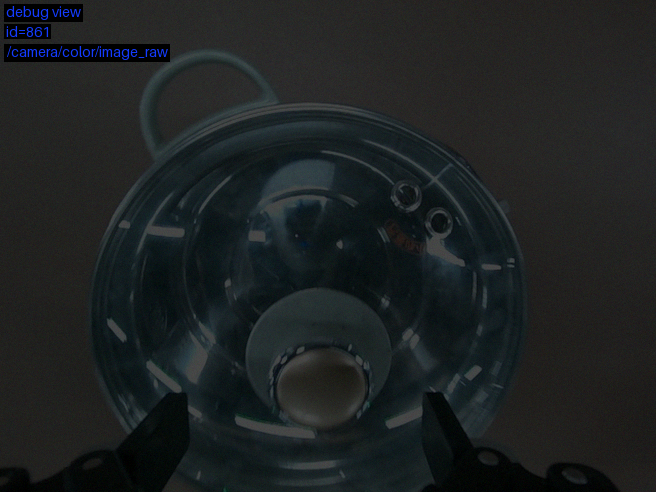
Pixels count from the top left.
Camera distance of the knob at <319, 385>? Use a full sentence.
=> Along the camera's viewing axis, the knob at <319, 385> is 16.6 centimetres out.
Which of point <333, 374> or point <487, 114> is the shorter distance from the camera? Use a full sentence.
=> Depth-wise, of point <333, 374> and point <487, 114>, the nearer is point <333, 374>.
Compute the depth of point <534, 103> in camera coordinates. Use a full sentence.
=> The scene depth at point <534, 103> is 33.7 centimetres.
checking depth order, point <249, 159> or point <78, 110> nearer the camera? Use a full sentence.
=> From the camera's viewpoint, the closer of point <249, 159> and point <78, 110> is point <249, 159>.
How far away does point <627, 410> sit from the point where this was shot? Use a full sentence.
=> The distance from the camera to point <627, 410> is 42.7 centimetres.
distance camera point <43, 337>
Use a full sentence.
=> The camera is separated from point <43, 337> by 35.0 centimetres.
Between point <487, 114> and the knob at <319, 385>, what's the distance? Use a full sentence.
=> A straight line from point <487, 114> to the knob at <319, 385> would be 27.8 centimetres long.
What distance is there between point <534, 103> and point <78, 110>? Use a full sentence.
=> The Euclidean distance from point <534, 103> to point <78, 110> measures 37.3 centimetres.
